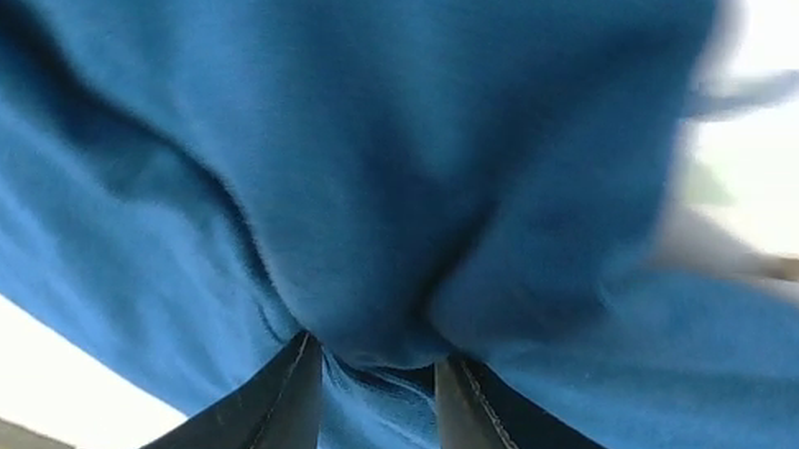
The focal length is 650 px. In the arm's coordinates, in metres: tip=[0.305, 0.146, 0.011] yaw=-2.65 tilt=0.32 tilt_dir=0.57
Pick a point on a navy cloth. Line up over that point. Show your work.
Navy cloth: at (214, 106)
Spot straight below the gripper: (377, 341)
Error right in the picture ~ -0.026 m
Error up in the picture ~ 0.062 m
Picture right, in the arm's axes = (cos(yaw), sin(yaw)) = (cos(-2.65), sin(-2.65)) = (-0.882, -0.472)
Picture up, in the arm's axes = (-sin(yaw), cos(yaw)) = (0.472, -0.882)
Move = error right * picture right + error up * picture up = -0.026 * (-0.882, -0.472) + 0.062 * (0.472, -0.882) = (0.052, -0.042) m
New position = tip + move = (0.305, 0.146) + (0.052, -0.042) = (0.357, 0.104) m
Length of the move = sqrt(0.052**2 + (-0.042)**2) = 0.067 m
Lined up before moving (within 0.02 m)? 0.067 >= 0.02, so no
